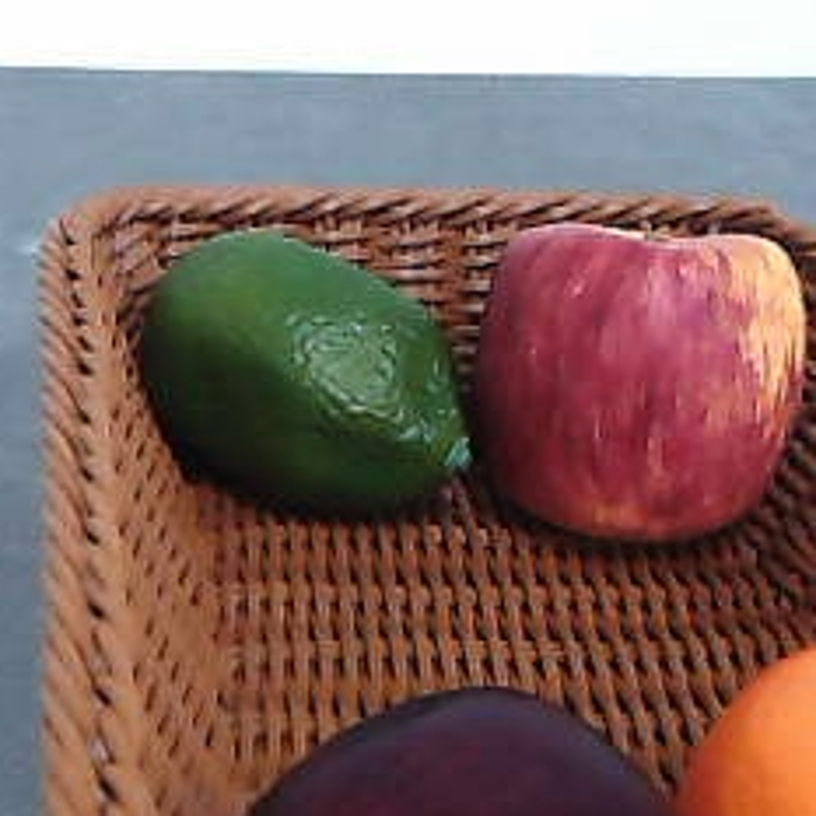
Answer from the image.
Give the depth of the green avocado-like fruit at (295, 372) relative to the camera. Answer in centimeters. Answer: 34.9 centimeters.
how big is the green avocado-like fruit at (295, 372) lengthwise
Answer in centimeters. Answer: 8.1 centimeters.
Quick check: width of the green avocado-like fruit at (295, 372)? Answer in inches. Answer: 2.3 inches.
